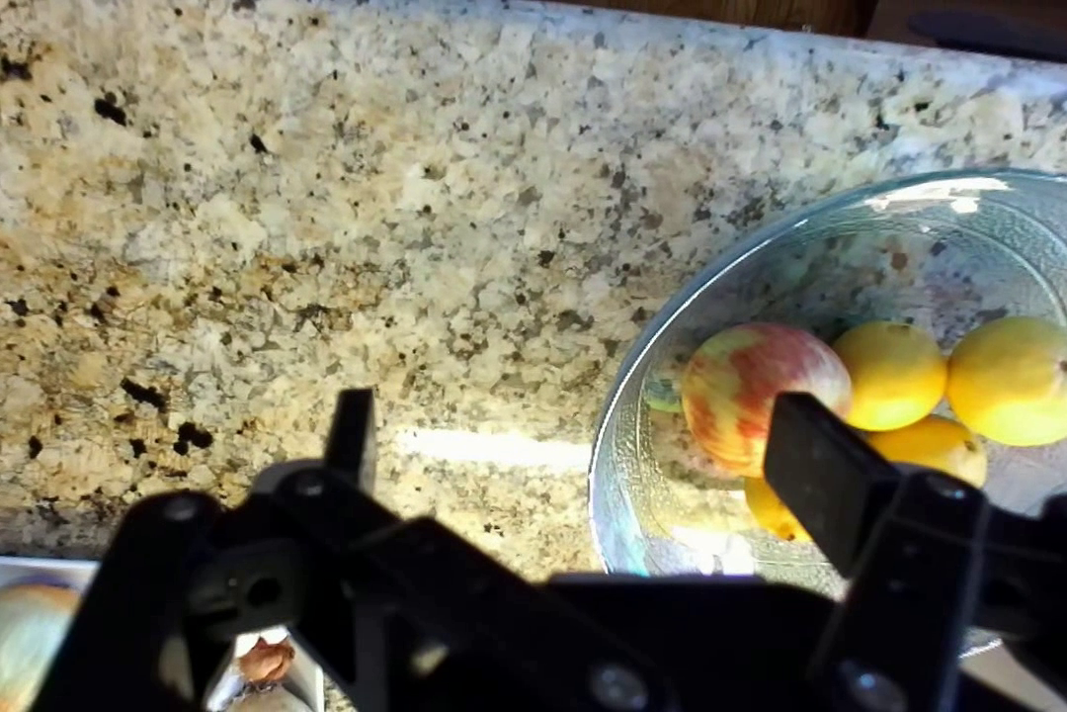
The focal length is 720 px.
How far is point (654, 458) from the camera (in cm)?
47.0
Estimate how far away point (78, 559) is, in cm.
52.4
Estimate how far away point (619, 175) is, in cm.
39.1
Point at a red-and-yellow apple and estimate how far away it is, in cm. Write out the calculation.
Location: (735, 387)
Endpoints: (694, 438), (823, 343)
Apparent size = sqrt((823 - 694)^2 + (438 - 343)^2) = 160 px
Physical size ≈ 7.9 cm
Distance from the camera = focal length * physical size / apparent size = 720 * 7.9 / 160 = 35.5 cm
